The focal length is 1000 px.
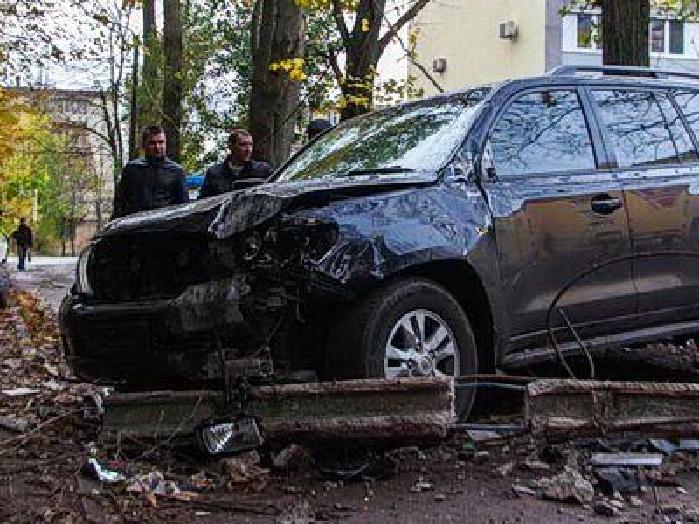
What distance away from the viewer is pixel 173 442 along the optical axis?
422 centimetres

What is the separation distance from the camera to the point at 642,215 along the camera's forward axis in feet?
18.4

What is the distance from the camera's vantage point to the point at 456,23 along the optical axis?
132 feet

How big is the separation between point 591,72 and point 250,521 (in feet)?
11.8

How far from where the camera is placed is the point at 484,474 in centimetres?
431

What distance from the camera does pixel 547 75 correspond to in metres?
5.70

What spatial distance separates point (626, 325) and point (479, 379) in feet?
4.45

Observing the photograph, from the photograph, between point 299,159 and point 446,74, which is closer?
point 299,159

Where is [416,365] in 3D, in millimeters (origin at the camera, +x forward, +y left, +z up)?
(4389, -294, -456)

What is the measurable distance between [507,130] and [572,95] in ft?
2.18

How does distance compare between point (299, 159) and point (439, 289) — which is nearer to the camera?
point (439, 289)

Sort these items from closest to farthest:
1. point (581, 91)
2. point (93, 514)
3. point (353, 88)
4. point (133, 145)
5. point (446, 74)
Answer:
point (93, 514) < point (581, 91) < point (353, 88) < point (133, 145) < point (446, 74)

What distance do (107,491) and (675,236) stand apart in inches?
141

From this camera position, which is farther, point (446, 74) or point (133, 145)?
point (446, 74)

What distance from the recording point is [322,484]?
13.5 feet

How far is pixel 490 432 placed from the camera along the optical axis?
4.39 m

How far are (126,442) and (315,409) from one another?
891mm

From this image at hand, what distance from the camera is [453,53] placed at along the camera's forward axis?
40822 mm

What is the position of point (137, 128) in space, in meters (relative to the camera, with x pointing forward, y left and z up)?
(25.93, 5.54, 3.49)

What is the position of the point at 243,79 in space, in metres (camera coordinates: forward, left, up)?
(30.48, 3.24, 5.58)

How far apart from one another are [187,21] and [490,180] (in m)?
27.0

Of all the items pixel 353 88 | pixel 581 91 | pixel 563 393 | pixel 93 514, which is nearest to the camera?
pixel 93 514

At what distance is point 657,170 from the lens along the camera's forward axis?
5.86 m
